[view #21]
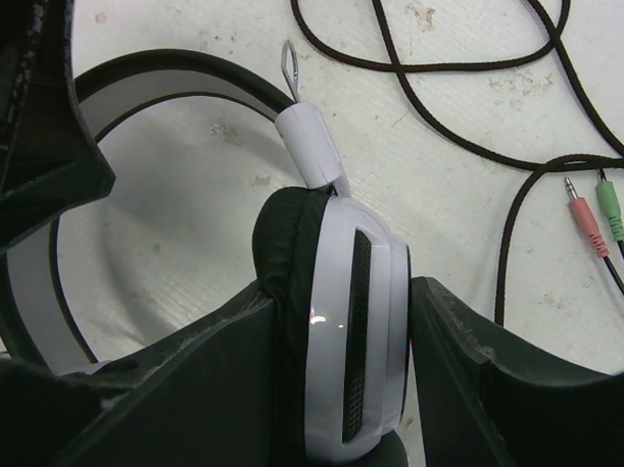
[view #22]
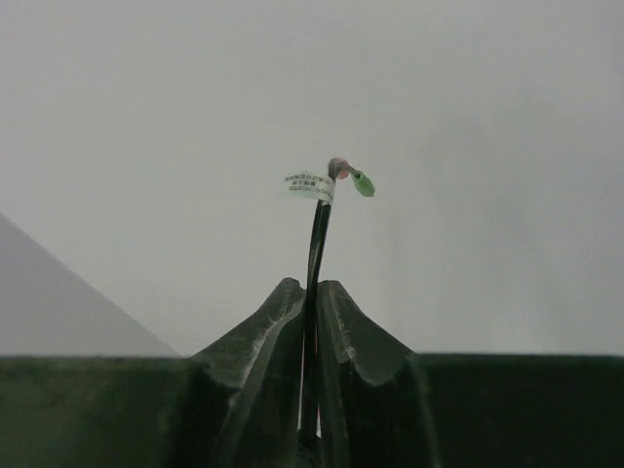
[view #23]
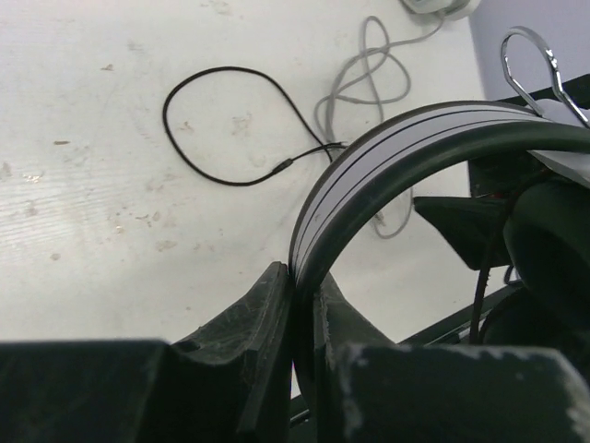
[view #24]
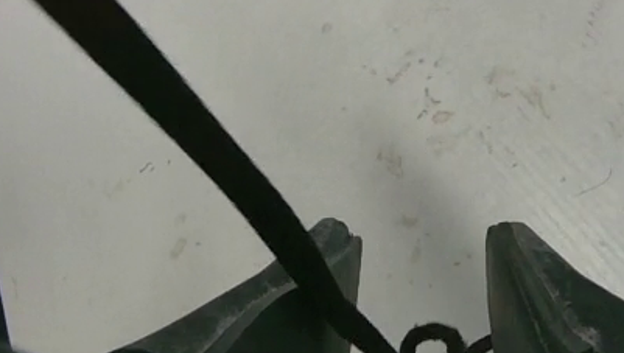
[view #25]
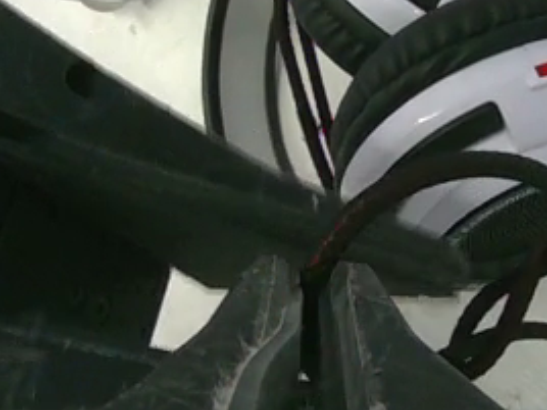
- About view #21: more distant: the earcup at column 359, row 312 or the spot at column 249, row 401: The earcup at column 359, row 312.
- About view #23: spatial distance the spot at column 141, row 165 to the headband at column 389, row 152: 380 millimeters.
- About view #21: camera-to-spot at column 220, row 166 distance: 252 millimeters.
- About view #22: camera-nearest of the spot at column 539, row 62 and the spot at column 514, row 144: The spot at column 539, row 62.
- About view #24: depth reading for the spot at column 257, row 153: 373 millimeters.
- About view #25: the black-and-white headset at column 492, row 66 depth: 218 millimeters.
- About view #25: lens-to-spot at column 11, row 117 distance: 156 millimeters.
